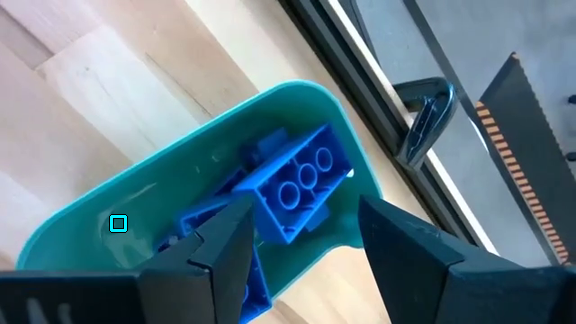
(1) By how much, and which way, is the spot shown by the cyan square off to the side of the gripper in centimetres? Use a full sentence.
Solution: The off-center distance of the spot shown by the cyan square from the gripper centerline is 10.6cm to the left.
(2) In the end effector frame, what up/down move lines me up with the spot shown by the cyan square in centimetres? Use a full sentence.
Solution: The end-effector-frame vertical offset from the gripper line to the spot shown by the cyan square comes out to 3.6cm down.
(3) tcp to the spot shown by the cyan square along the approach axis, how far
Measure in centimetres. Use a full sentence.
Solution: The axial distance from the jaws to the spot shown by the cyan square is 4.5cm.
